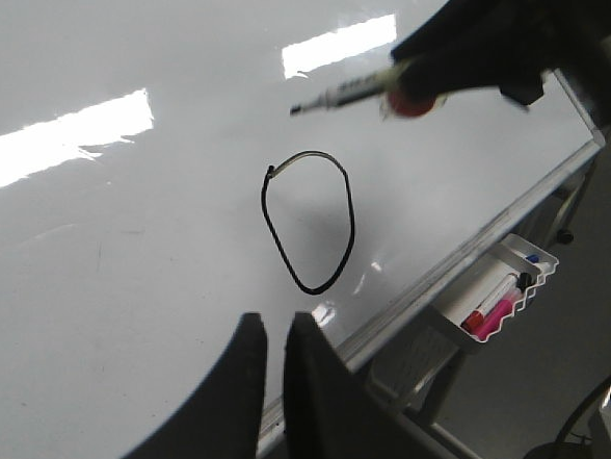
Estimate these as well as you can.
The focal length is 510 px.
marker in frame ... yes
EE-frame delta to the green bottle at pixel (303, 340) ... green bottle not visible
